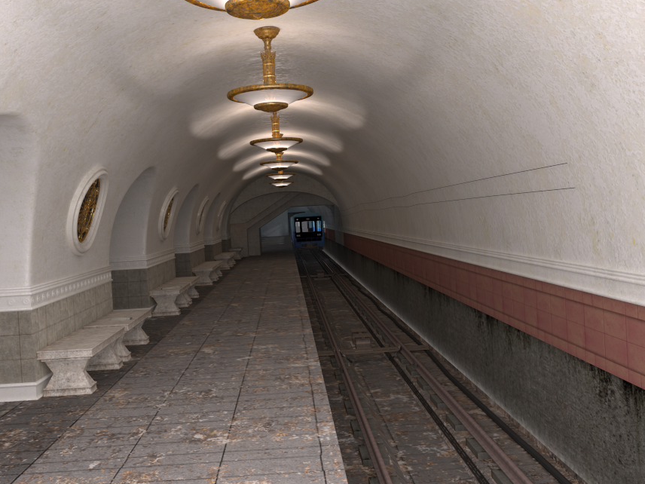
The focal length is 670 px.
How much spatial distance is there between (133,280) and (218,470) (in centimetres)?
881

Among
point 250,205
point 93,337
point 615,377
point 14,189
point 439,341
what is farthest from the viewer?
point 250,205

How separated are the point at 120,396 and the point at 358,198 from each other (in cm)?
1650

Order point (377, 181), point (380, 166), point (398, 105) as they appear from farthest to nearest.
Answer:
point (377, 181), point (380, 166), point (398, 105)

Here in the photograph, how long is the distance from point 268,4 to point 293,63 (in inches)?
220

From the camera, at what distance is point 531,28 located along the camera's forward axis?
516 cm

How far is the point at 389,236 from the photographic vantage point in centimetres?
1808

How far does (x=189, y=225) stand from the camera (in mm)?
19099

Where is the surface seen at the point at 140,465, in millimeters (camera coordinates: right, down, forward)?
(-1383, 1696, 5080)

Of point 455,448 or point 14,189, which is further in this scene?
point 455,448

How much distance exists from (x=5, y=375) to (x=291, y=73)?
575 centimetres

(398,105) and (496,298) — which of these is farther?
(398,105)

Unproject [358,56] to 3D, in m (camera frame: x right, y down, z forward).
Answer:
(0.45, -2.34, 8.42)

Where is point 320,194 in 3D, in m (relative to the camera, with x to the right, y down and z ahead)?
(-0.10, -2.25, 31.84)

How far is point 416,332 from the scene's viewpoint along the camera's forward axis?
15.7 metres

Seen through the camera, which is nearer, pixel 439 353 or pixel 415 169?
pixel 415 169

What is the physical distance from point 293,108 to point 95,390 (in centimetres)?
749

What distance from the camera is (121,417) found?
6381 mm

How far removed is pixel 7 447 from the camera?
18.5 ft

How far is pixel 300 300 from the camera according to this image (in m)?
14.7

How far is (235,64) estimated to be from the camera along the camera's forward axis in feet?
29.7

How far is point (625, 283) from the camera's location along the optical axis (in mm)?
5592

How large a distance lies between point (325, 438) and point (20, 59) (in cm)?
388
